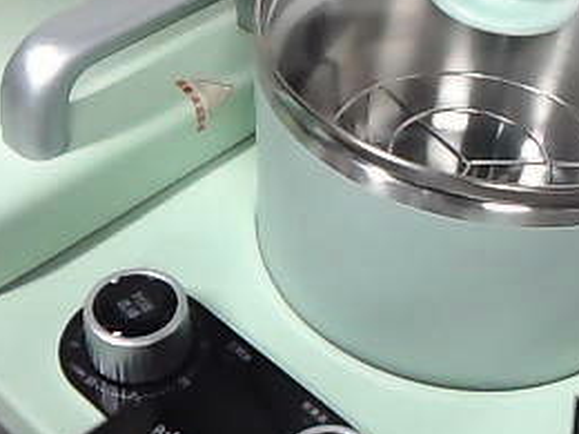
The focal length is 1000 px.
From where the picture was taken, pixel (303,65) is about 35 cm away.
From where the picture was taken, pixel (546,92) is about 35 cm away.
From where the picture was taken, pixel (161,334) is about 32 cm away.
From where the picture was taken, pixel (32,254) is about 35 cm away.
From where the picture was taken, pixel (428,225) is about 28 cm away.
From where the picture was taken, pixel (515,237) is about 28 cm away.
